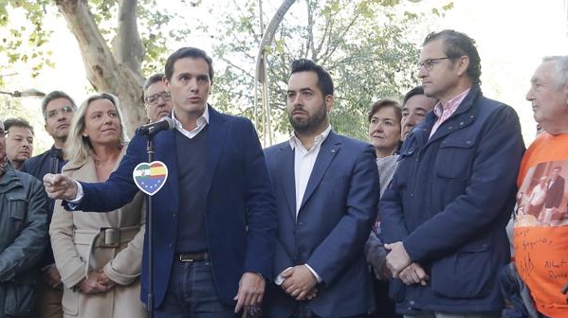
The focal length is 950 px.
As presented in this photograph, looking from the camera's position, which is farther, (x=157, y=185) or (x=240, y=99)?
(x=240, y=99)

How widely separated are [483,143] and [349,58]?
17195 millimetres

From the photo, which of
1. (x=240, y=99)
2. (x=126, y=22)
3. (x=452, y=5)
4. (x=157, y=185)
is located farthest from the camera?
(x=240, y=99)

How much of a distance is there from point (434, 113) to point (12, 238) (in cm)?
275

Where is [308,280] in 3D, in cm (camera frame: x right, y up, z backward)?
(13, -66, -522)

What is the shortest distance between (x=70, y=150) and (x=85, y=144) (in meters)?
0.11

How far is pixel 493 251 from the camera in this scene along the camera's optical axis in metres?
5.00

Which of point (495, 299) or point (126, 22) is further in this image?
point (126, 22)

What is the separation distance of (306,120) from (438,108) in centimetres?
78

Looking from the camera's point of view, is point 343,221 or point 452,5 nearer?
point 343,221

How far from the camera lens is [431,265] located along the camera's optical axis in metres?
5.07

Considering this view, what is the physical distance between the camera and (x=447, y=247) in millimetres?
4968

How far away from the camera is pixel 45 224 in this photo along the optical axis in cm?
608

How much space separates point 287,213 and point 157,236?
827 mm

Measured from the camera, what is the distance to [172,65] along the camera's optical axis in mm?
5457

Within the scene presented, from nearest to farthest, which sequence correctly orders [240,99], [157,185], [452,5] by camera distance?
[157,185], [452,5], [240,99]

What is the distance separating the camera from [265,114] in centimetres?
1573

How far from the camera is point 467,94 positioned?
5262 mm

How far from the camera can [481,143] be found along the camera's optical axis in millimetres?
5090

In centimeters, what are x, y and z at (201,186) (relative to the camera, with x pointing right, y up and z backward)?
(-45, -15, -521)

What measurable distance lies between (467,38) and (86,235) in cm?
258

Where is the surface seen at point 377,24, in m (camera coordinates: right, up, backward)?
(2.22, 3.23, -22.95)

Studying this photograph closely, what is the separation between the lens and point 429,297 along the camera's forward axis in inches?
199
